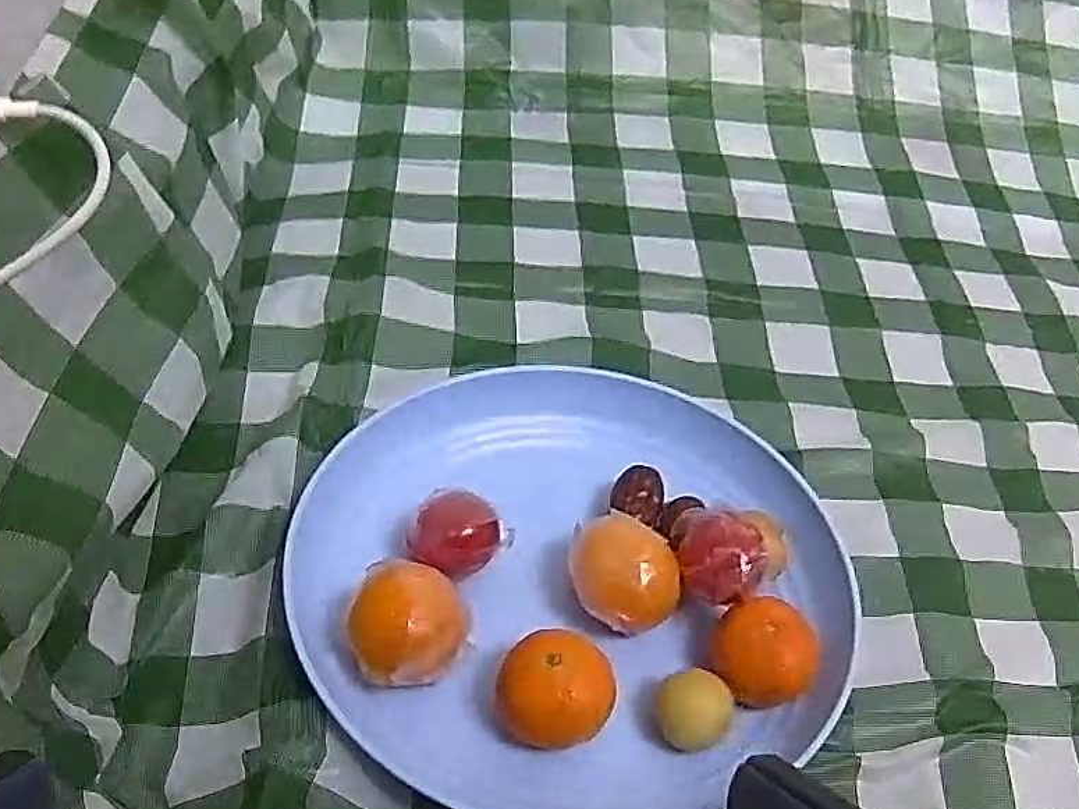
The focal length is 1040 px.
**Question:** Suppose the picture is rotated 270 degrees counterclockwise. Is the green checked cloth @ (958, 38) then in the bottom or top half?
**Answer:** bottom

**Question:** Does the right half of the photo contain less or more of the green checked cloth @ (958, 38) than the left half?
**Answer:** more

